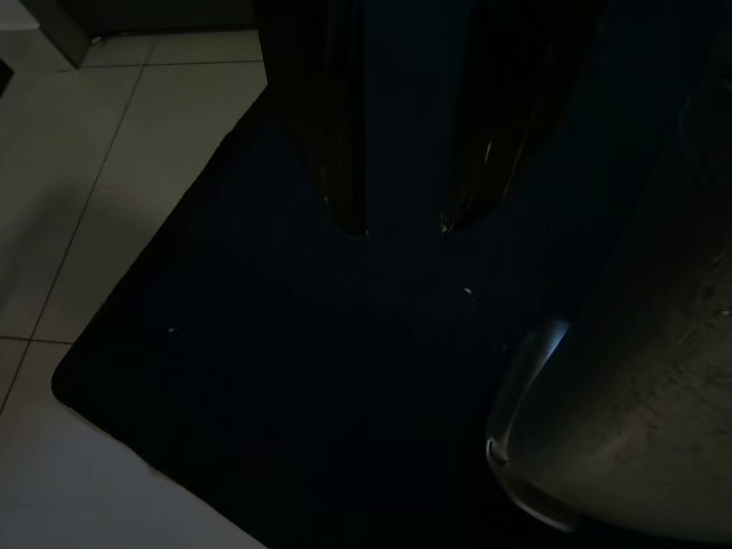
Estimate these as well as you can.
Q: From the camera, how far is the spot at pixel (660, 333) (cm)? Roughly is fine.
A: 8
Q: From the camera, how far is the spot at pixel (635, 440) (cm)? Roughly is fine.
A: 10
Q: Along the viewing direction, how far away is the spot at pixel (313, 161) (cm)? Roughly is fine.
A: 8
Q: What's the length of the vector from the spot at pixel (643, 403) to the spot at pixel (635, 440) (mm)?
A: 13
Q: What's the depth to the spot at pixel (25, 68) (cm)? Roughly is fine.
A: 92
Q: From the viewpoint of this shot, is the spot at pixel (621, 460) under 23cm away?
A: Yes.
